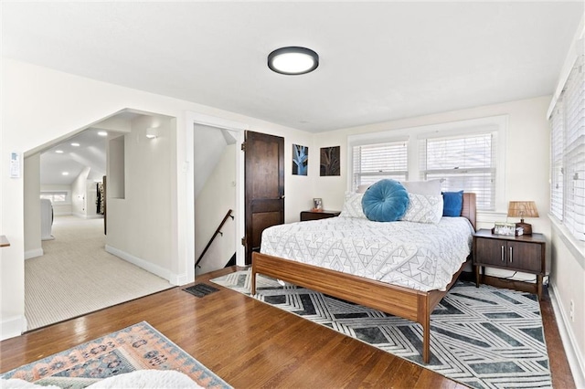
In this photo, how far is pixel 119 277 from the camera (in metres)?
3.74

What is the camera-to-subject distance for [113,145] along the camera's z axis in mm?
5316

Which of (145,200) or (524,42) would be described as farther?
(145,200)

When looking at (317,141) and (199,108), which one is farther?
(317,141)

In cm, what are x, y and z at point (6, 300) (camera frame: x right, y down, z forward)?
(-237, 88, 231)

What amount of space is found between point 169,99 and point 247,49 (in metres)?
1.63

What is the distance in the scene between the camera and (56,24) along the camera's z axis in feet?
6.04

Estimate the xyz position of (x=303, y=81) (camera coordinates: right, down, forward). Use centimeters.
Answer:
(12, -116, 285)

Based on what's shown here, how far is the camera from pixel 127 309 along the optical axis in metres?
2.76

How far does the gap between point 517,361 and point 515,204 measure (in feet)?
6.68

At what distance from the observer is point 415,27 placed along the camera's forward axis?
188cm

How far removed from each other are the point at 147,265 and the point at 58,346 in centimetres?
194

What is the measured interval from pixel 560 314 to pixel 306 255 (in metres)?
2.26

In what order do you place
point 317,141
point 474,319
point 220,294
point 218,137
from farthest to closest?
point 317,141 > point 218,137 > point 220,294 > point 474,319

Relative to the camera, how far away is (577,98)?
1.97 m

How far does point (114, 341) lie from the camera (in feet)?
7.11

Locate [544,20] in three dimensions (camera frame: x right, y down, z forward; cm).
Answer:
(163, -113, 181)

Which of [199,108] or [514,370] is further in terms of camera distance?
[199,108]

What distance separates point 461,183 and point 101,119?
4.52 metres

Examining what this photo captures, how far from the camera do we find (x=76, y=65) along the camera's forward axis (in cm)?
246

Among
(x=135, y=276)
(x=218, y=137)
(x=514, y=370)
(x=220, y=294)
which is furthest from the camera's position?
(x=218, y=137)

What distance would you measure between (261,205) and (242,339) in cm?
247

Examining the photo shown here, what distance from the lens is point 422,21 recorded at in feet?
5.93
